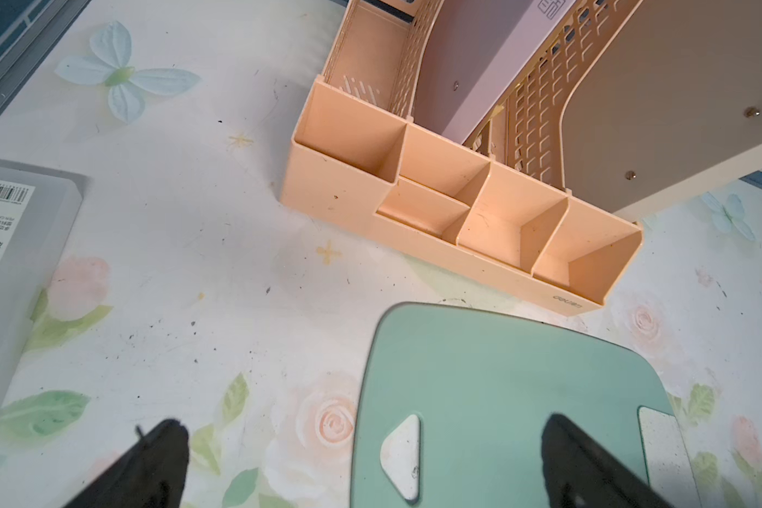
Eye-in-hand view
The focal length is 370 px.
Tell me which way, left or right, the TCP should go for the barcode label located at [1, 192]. left
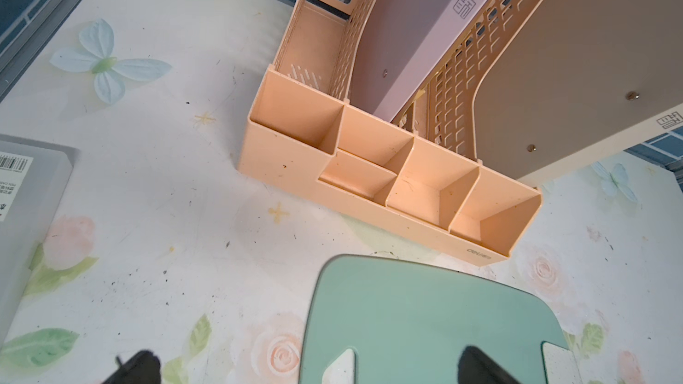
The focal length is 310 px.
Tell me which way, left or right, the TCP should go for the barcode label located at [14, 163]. left
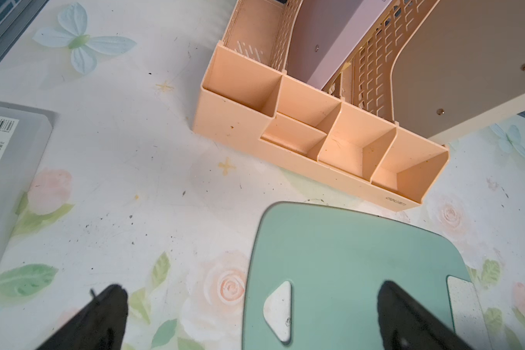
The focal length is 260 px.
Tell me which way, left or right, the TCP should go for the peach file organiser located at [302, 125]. right
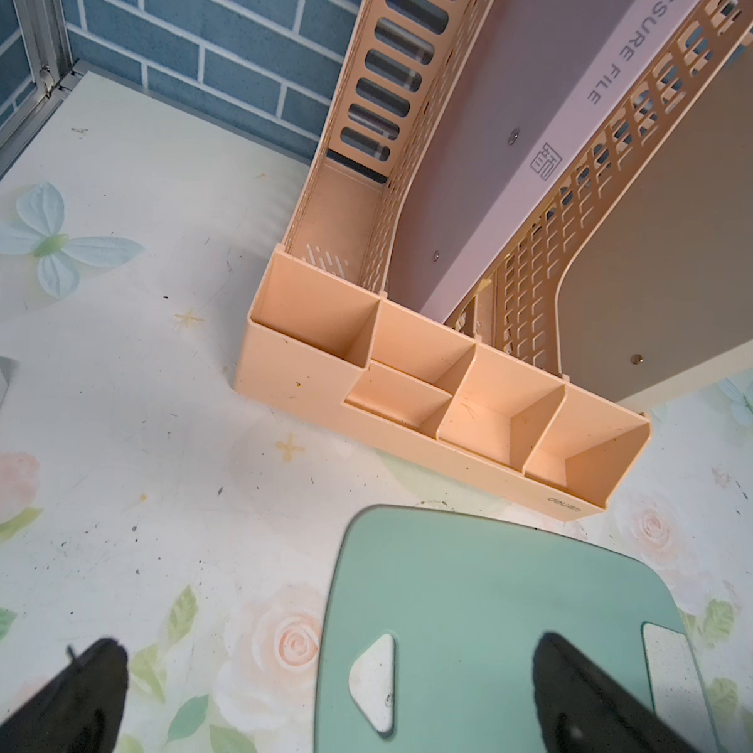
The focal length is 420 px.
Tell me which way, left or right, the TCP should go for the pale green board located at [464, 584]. right
